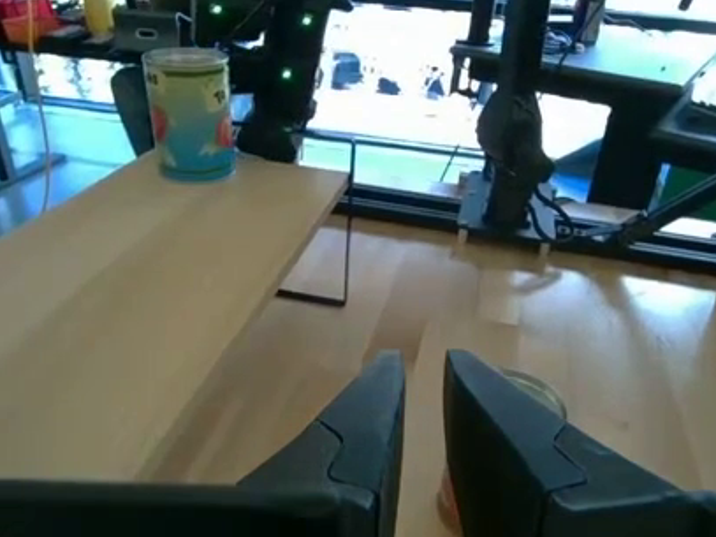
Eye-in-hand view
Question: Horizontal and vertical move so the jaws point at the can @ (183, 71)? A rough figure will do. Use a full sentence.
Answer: To line the gripper up with the can @ (183, 71), it should move 152 millimetres left and 55 millimetres up.

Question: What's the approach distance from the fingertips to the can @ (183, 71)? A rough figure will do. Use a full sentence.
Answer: The axial distance from the jaws to the can @ (183, 71) is 363 millimetres.

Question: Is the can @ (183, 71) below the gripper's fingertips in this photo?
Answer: No.

